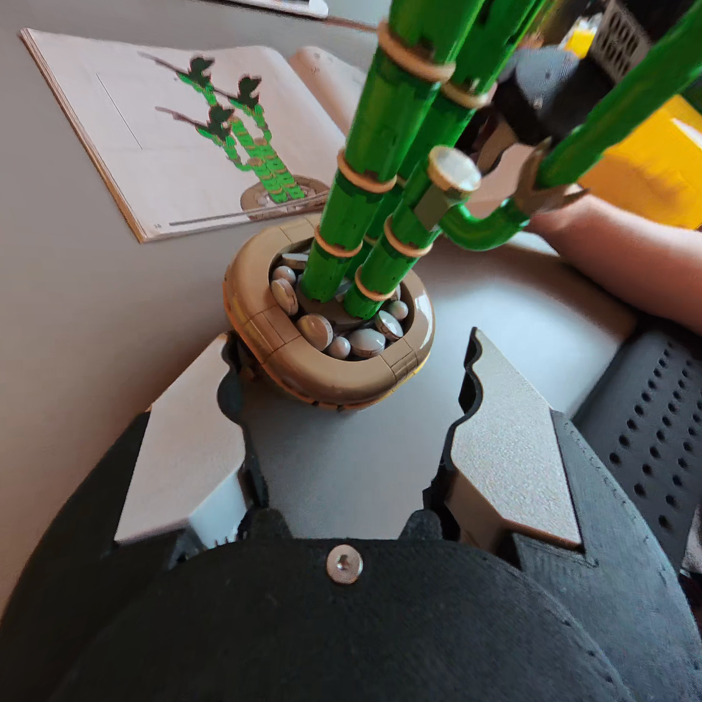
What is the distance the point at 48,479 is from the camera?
0.118m

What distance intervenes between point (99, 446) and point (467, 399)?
149mm

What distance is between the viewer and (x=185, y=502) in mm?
64

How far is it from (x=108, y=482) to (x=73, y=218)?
167 millimetres

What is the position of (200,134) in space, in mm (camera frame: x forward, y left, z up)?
(220, 108, 155)

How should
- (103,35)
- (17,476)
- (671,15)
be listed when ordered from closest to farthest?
(17,476) → (671,15) → (103,35)

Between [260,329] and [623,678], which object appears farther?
[260,329]

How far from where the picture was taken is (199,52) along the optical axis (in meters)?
0.257

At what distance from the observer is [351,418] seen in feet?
0.565

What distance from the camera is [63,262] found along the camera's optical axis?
0.153 meters

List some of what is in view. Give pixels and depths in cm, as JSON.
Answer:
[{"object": "grey counter", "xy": [91, 324], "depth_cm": 14.6}, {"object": "pot", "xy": [329, 367], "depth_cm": 12.0}]

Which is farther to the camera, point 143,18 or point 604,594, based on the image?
point 143,18

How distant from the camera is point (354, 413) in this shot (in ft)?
0.570

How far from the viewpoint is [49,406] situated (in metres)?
0.127

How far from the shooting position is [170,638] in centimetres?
4.3

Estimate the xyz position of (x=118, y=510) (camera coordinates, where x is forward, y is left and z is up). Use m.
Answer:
(0.062, 0.047, -0.033)

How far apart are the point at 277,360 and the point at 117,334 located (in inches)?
3.60

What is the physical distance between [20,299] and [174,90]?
194 mm
